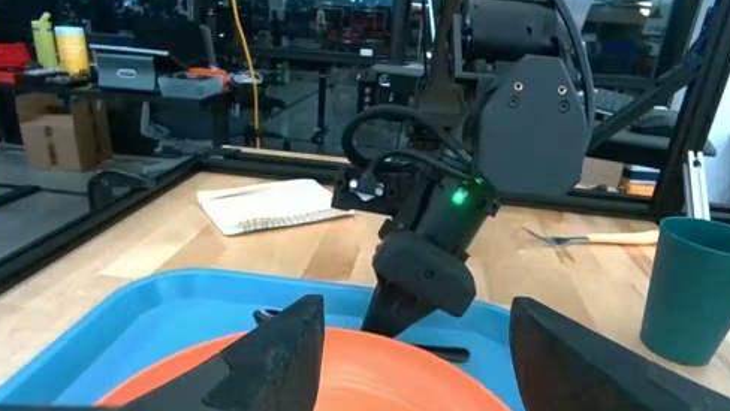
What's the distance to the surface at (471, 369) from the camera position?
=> About 37.3 cm
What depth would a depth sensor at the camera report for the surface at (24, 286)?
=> About 42.8 cm
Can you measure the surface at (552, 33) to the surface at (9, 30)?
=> About 334.4 cm
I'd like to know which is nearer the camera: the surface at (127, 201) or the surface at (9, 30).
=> The surface at (127, 201)
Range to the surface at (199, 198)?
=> About 65.2 cm
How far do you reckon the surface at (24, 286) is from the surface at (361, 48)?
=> About 345.1 cm
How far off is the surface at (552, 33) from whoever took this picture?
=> About 31.3 cm
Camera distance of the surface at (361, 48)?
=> About 364.2 cm
